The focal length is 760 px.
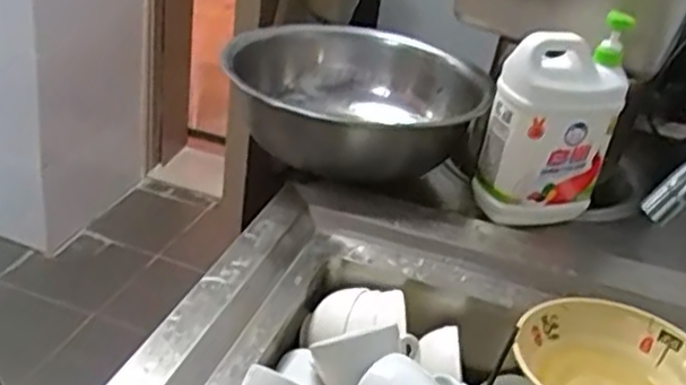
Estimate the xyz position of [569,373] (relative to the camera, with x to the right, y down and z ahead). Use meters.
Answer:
(0.221, 0.177, 0.749)

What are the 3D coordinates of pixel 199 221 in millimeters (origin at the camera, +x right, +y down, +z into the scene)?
(-445, 91, 2364)

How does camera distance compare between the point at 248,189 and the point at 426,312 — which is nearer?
the point at 426,312

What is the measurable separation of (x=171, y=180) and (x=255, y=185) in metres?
0.991

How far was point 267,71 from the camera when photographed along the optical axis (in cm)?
103.3

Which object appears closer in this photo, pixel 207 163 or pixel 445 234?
pixel 445 234

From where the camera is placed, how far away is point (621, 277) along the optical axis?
0.846m

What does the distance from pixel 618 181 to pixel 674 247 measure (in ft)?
0.652

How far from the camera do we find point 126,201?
2.375 m

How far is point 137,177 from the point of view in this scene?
2.419 meters

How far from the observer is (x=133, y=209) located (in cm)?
236.7

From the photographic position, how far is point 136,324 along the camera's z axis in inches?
72.87

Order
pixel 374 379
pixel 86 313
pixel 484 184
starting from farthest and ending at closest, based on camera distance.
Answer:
pixel 86 313 > pixel 484 184 > pixel 374 379

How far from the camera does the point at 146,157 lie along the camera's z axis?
242.5 cm

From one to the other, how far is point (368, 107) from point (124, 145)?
1.493 meters

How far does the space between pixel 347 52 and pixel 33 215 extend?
1236mm

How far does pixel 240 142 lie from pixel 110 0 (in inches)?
37.88

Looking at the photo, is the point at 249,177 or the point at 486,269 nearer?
the point at 486,269

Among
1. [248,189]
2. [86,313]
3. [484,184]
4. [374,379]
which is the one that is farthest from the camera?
[86,313]

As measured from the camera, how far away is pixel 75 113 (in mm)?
2369

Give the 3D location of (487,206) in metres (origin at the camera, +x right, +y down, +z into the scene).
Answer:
(0.177, 0.017, 0.937)

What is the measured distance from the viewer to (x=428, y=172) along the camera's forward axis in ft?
3.541

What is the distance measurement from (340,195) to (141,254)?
4.337 feet
